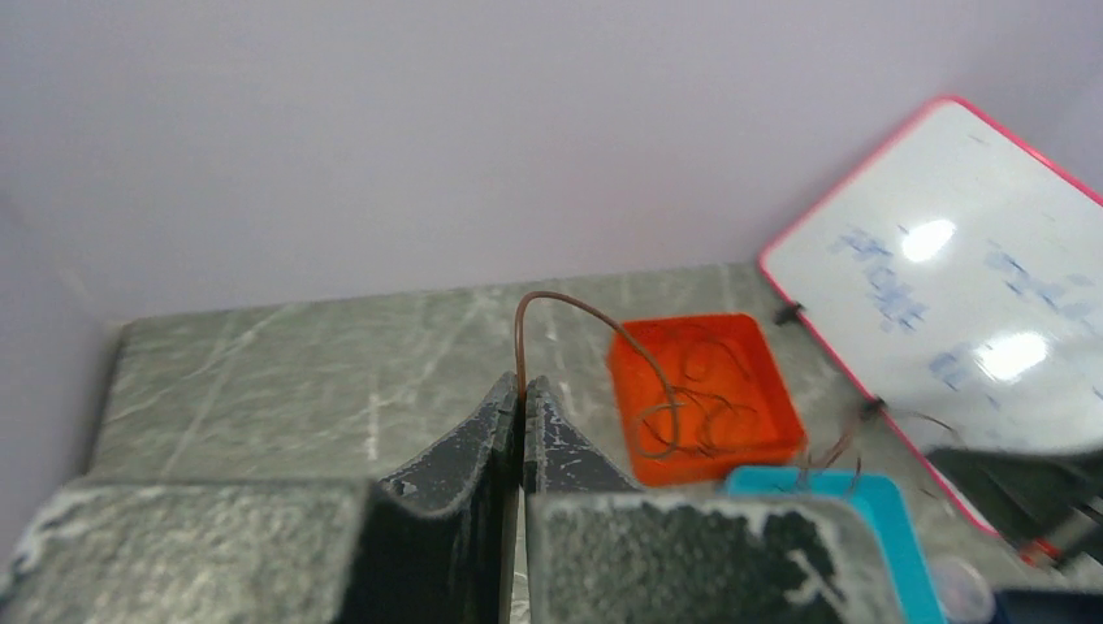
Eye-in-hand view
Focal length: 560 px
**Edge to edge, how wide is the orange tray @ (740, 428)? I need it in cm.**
~19.7 centimeters

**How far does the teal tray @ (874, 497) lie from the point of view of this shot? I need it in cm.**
~59.8 centimeters

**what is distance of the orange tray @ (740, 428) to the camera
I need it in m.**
~0.663 meters

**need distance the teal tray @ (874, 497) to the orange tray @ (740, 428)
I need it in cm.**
~15.2 centimeters

